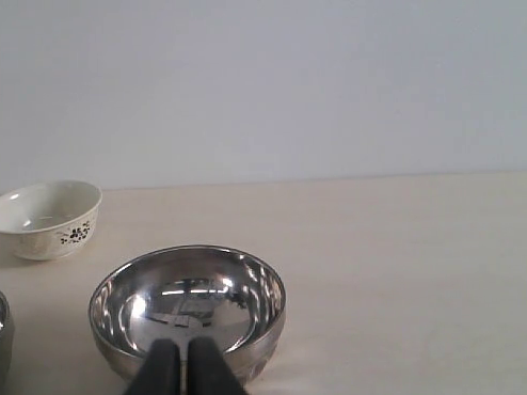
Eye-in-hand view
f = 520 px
Distance between end-effector fingertips and the fluted steel bowl at (180, 294)? A rough figure will do. Write numbers in words.
Answer:
Two hundred ninety-two millimetres.
Tell me the sideways distance I'd have to cover to line up with the white bowl at (57, 234). A rough figure will do. Write numbers in words.
Answer:
Left one hundred twenty-five millimetres.
How far does the arm still need to advance before the fingertips are even with the white bowl at (57, 234)? A rough figure will do. Write numbers in words.
Answer:
Three hundred ninety-three millimetres.
